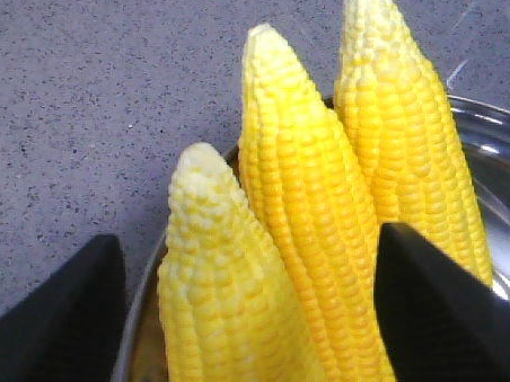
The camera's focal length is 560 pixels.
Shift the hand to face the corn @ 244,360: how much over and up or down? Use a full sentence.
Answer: The horizontal and vertical correction to target the corn @ 244,360 is 0.1 cm left and 4.2 cm down.
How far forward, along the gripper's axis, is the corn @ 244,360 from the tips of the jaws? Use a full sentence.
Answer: Only counting the approach direction, the corn @ 244,360 is forward of the fingertip plane by 1.6 cm.
